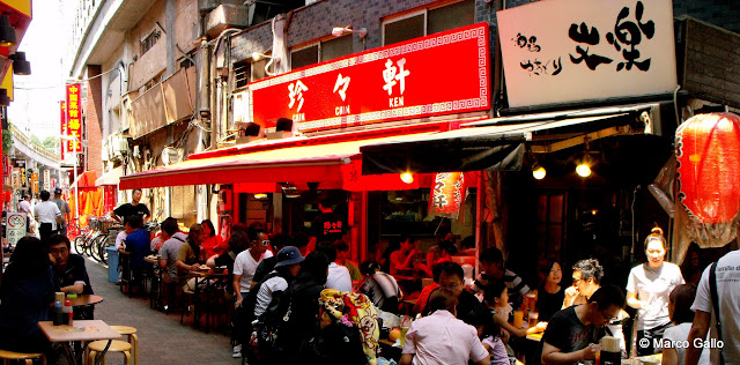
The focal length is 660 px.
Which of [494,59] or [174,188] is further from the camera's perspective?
[174,188]

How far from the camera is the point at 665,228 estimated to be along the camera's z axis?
909 cm

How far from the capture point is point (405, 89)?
41.6ft

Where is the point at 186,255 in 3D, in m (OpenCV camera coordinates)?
(-3.40, 1.36, 12.18)

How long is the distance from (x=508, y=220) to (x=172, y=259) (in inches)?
252

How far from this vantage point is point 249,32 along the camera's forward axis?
1861 centimetres

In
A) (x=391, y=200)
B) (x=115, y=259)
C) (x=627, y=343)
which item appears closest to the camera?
(x=627, y=343)

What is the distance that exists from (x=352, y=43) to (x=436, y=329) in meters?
10.8

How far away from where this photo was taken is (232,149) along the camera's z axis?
57.0 ft

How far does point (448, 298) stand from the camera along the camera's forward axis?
5219mm

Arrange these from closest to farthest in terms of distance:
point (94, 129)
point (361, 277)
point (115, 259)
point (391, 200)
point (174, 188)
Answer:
point (361, 277) → point (391, 200) → point (115, 259) → point (174, 188) → point (94, 129)

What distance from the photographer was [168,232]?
1354cm

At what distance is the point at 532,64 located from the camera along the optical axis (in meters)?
9.98

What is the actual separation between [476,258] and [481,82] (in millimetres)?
2965

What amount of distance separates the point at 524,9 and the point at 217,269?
665 centimetres

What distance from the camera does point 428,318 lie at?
5.17 m

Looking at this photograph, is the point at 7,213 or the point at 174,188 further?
the point at 174,188

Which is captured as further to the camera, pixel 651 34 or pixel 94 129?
pixel 94 129

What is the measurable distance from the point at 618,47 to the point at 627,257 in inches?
123

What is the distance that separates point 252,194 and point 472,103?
33.1 ft

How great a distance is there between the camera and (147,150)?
95.1 feet

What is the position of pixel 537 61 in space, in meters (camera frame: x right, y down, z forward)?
(2.52, -1.82, 9.89)

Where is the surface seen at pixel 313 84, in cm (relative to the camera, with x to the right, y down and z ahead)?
(-131, -228, 1534)
